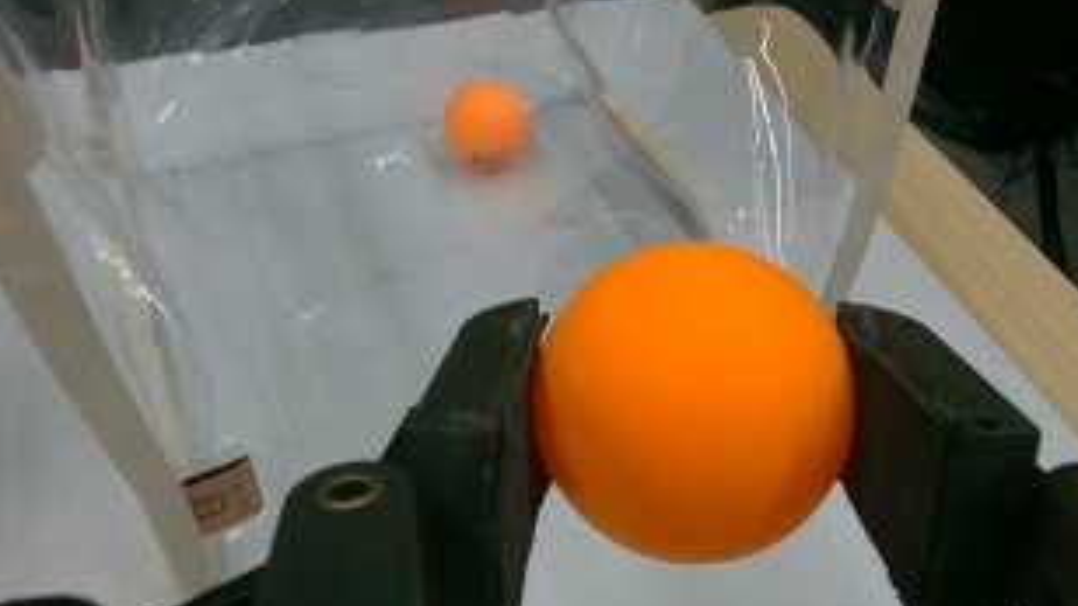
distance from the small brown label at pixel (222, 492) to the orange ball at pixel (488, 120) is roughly 0.206 metres
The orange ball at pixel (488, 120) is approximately 0.039 metres in width.
